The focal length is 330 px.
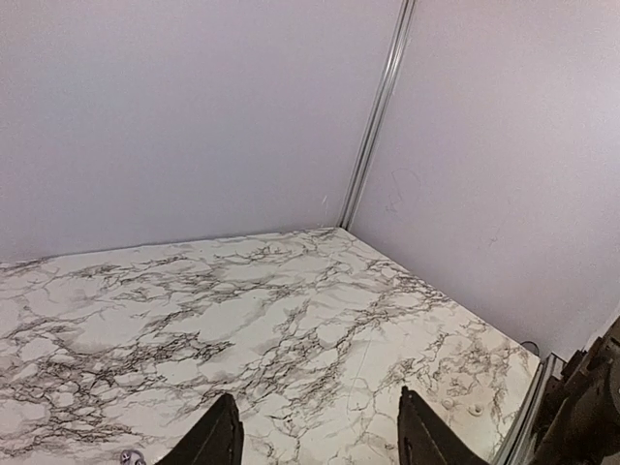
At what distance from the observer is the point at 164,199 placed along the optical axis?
0.623 meters

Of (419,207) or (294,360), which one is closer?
(294,360)

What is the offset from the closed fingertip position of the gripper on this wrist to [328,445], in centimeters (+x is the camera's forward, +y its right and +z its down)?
(24.7, 1.4, 19.4)

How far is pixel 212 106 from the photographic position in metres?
0.606

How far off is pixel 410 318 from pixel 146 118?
653 mm

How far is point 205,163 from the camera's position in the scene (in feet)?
2.154

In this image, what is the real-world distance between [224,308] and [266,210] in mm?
357

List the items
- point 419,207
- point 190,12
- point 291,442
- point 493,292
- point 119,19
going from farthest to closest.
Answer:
point 419,207 > point 493,292 > point 190,12 > point 119,19 > point 291,442

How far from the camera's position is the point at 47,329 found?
1.142ft

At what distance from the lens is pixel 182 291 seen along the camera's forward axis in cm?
53.6

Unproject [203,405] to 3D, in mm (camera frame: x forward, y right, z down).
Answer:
(346, -136, 201)

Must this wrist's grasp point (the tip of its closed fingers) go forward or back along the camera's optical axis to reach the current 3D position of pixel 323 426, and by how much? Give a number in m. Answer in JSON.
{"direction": "forward", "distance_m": 0.271}

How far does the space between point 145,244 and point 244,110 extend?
35.7 cm

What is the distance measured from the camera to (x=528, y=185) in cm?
65.0

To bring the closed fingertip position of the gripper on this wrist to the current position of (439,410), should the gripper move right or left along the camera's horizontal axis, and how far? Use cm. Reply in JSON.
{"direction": "right", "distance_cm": 18.5}

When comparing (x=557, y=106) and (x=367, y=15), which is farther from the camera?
(x=367, y=15)

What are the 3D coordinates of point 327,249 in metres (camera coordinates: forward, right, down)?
(0.855, 0.031, 0.026)

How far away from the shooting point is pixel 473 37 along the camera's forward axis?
685 mm

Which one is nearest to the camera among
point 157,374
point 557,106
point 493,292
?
point 157,374

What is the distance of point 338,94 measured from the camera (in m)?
0.812

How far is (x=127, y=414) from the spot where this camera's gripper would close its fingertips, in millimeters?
331

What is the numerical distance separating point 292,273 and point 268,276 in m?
0.059

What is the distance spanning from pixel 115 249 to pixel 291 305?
0.376m

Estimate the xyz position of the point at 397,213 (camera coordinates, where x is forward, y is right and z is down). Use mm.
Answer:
(928, 236, -74)

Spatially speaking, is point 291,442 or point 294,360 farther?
point 294,360

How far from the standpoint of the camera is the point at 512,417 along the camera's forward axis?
42.6 centimetres

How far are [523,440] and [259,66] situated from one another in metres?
0.861
